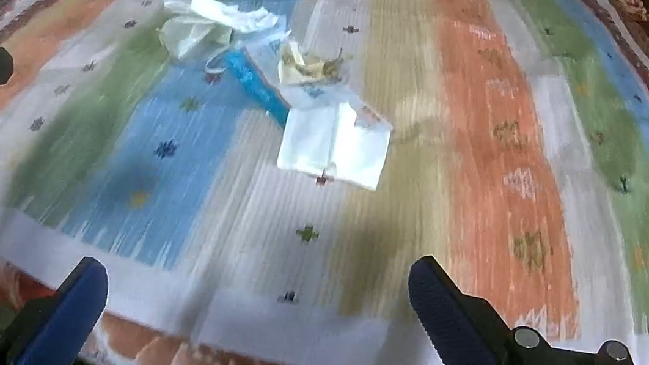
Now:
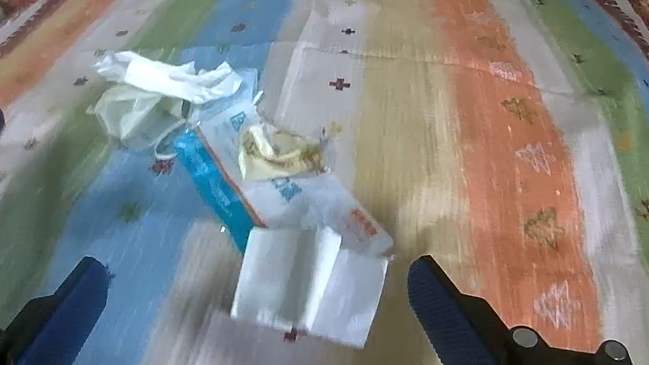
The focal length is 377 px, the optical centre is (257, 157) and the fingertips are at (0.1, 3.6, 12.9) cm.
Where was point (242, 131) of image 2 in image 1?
[282, 48]
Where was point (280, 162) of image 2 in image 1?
[308, 71]
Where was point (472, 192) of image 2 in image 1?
[452, 104]
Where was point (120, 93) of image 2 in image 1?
[185, 18]
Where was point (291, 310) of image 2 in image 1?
[321, 161]
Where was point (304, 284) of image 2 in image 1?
[330, 145]
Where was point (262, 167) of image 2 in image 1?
[295, 74]
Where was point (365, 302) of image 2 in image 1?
[374, 160]
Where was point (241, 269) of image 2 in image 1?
[283, 136]
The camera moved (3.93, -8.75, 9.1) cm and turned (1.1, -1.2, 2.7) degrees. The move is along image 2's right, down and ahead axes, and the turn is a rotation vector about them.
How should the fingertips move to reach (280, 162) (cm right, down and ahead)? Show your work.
Same point in image 1: (308, 71)
Lens distortion: small
Corrected for the turn = (308, 71) rotated by (-1.1, 1.2, -2.7) degrees = (312, 76)
Shift in y = 76 - 162 = -86 px
Pixels from centre = 76 - 157 = -81 px
Depth = (focal length · move down - pixels from centre · move ahead) / shift = (377 · (-8.75) - (-81) · 9.1) / (-86) = (-3298.75 - (-737.1)) / (-86) = -2561.65 / (-86) = 29.8 cm
Right of the camera = (x - centre x) · depth / focal length = (280 - 257) · 29.8 / 377 = 1.8 cm
Down from the camera = (y - centre y) · depth / focal length = (162 - 157) · 29.8 / 377 = 0.4 cm
Offset = (right, down, depth) - fingertips = (1.8, 0.4, 29.8) - (0.1, 3.6, 12.9) = (1.7, -3.2, 16.9) cm
Would closing now pinch that exact spot? no
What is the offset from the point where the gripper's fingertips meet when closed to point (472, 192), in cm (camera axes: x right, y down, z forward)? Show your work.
Same point in image 1: (452, 104)
Lens distortion: too large to triangulate
Depth by eye ≈ 26.0 cm
Right of the camera ≈ 16.8 cm
Down from the camera ≈ 2.8 cm
Offset = (right, down, depth) - fingertips = (16.8, 2.8, 26.0) - (0.1, 3.6, 12.9) = (16.7, -0.8, 13.1) cm
Would closing now pinch that exact spot? no
